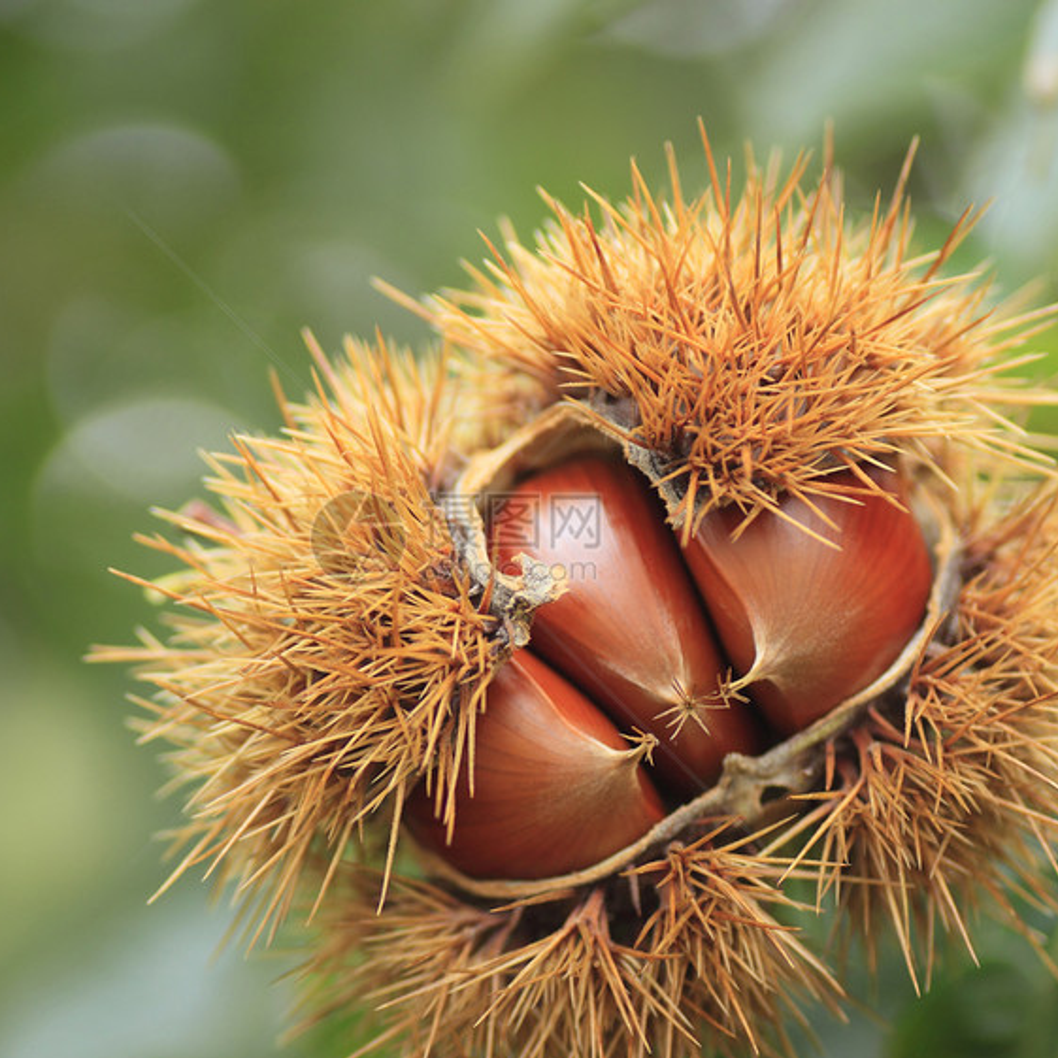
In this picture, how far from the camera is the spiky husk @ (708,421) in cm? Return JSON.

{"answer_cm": 13.4}

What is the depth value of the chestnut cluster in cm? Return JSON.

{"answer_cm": 13.4}

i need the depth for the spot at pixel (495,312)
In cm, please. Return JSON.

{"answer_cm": 14.5}

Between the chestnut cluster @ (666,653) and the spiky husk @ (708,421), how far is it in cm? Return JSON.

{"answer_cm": 2.0}

